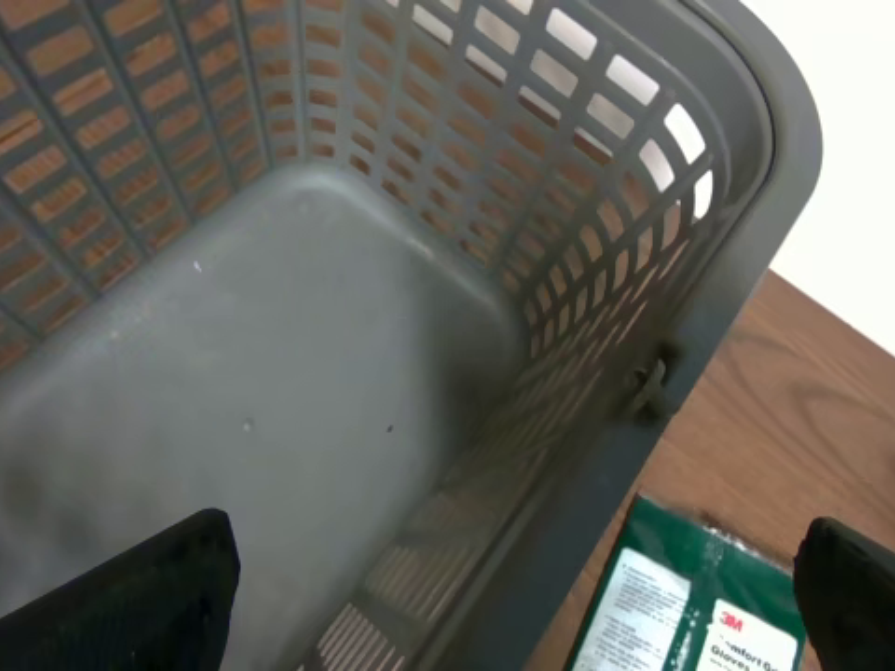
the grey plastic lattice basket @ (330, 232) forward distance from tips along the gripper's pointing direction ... 37.2 cm
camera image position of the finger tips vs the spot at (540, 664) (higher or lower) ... higher
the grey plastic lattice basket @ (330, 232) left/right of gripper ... left
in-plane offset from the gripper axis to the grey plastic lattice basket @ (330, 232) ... left by 14.2 cm and down by 5.8 cm
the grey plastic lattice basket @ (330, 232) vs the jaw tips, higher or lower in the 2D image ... higher
